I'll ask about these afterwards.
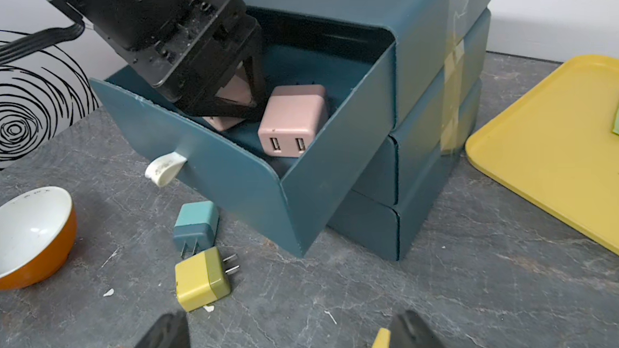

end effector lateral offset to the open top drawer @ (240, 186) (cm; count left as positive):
+2.6
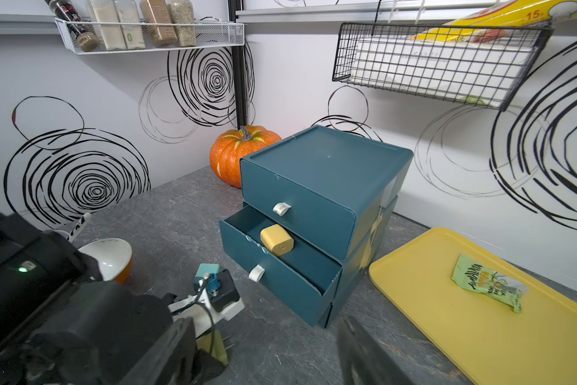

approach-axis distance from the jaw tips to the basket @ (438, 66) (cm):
31.2
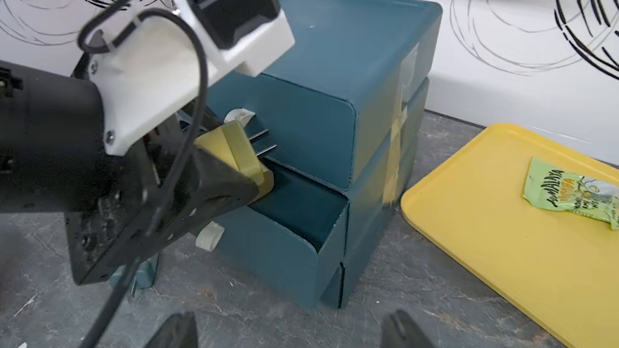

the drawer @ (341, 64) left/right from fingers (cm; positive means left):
-3.8
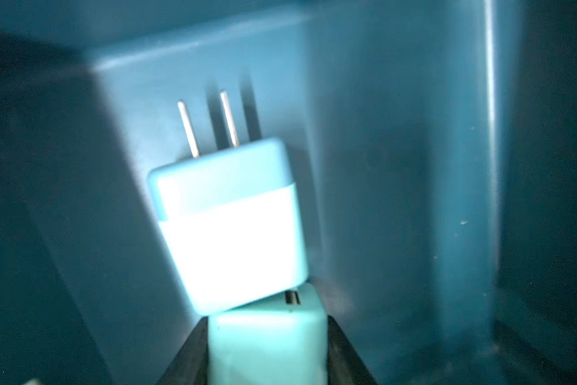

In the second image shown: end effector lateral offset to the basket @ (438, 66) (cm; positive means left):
-24.9
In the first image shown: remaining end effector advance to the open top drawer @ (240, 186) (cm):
9.1
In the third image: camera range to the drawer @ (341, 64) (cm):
27.0
